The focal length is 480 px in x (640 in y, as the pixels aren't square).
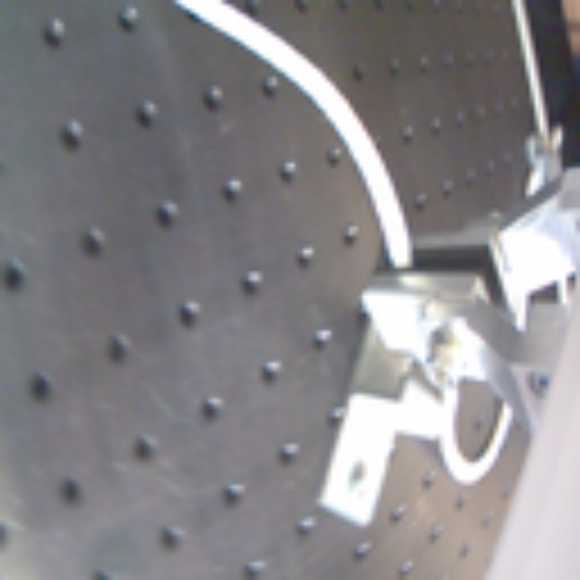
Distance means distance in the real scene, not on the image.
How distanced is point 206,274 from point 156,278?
0.057ft

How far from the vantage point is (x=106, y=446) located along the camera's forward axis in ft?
0.43

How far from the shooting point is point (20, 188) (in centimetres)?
11.9

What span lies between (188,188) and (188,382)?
0.05 metres

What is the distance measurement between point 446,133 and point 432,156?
0.02 meters

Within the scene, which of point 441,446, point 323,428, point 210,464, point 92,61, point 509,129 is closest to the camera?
point 92,61

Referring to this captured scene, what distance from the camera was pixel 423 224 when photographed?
0.22 metres

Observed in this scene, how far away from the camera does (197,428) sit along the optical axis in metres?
0.15

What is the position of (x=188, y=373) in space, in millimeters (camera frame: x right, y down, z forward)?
(-31, 19, 149)

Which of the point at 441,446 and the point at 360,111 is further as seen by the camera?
the point at 441,446

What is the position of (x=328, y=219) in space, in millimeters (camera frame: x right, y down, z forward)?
(16, -21, 185)

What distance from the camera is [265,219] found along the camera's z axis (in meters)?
0.17

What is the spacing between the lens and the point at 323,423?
0.597 ft

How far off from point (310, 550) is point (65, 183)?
13.2cm

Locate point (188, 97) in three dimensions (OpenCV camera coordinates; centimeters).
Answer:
(-3.2, -4.8, 15.0)

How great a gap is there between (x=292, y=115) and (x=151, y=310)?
0.08m

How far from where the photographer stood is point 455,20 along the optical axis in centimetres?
24.8

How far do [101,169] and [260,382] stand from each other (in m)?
0.07

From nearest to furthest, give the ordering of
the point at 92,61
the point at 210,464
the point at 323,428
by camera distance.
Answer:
the point at 92,61 → the point at 210,464 → the point at 323,428

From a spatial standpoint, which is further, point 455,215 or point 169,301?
point 455,215

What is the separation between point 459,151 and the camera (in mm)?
243

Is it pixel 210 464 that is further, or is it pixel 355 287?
pixel 355 287

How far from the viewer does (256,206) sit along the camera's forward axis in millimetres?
165
